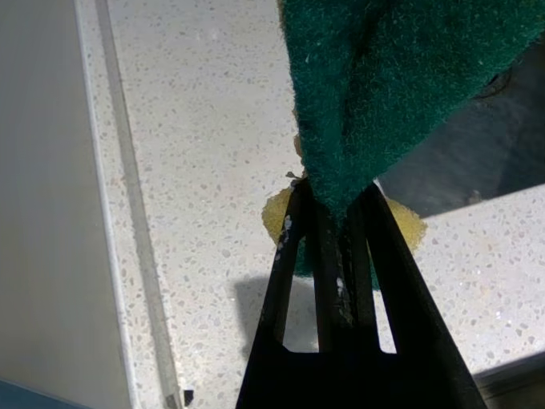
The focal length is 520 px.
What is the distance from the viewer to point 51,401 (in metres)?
0.167

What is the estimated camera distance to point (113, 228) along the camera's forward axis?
289 mm

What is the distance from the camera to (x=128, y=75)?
16.11 inches

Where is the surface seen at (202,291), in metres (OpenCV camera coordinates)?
(-0.042, 0.052, 0.315)

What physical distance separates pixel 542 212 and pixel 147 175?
0.260 metres

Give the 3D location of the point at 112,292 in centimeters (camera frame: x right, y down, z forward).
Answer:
(-8.1, 4.5, 26.7)

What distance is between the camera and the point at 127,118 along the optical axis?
379 millimetres

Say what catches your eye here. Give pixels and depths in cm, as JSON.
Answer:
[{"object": "speckled counter", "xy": [207, 119], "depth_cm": 38.3}]

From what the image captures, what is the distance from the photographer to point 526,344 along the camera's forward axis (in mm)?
288

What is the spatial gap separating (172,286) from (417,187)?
0.567ft

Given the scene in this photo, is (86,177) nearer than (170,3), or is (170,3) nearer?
(86,177)

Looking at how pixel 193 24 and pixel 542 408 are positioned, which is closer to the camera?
pixel 193 24

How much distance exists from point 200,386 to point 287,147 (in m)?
0.168

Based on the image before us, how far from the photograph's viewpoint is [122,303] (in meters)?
0.266

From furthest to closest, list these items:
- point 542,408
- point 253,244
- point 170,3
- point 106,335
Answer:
point 542,408, point 170,3, point 253,244, point 106,335

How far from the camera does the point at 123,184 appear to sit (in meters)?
0.306

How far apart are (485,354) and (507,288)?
44 millimetres

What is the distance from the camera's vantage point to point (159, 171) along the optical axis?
14.23 inches
